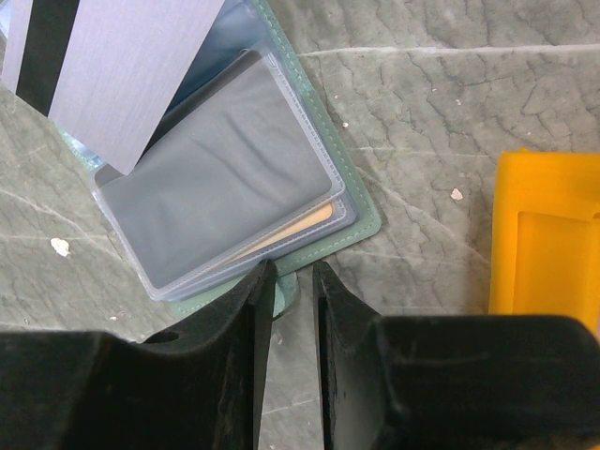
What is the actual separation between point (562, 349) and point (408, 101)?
11.2cm

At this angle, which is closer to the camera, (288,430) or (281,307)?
(281,307)

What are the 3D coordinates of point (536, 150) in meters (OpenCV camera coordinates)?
(0.079, -0.025, 0.125)

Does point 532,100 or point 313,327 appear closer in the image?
point 532,100

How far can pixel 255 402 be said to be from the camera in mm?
95

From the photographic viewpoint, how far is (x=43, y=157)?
166mm

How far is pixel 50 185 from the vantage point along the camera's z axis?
0.170 meters

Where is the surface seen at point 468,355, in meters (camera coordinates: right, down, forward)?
(0.014, 0.012, 0.032)

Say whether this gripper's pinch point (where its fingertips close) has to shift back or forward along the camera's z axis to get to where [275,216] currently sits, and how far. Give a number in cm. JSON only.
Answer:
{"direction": "back", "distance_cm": 2.0}

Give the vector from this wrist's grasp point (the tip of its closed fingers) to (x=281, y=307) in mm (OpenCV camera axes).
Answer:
(-8, 19, 6)

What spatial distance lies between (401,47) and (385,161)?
39 millimetres

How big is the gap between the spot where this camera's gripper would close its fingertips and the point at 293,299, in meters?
0.018

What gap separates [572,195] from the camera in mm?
87

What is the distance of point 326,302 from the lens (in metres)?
0.097

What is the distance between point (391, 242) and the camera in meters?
0.144

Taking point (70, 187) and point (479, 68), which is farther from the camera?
point (70, 187)

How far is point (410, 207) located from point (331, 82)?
0.055 metres

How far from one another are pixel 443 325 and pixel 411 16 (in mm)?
120

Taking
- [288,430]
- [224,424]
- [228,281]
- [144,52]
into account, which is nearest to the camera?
[224,424]

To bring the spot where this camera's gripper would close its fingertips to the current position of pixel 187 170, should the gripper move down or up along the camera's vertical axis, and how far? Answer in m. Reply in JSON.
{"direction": "up", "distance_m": 0.036}

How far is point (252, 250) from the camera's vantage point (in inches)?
5.41

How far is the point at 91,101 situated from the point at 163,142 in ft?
0.088

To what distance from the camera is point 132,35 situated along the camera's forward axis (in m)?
0.112

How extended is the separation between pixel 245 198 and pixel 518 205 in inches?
3.36

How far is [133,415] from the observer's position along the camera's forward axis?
3.7 cm

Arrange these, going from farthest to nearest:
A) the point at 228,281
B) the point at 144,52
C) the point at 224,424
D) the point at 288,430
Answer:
the point at 288,430 → the point at 228,281 → the point at 144,52 → the point at 224,424

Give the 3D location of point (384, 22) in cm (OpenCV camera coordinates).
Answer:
(2.6, -6.8, 12.4)
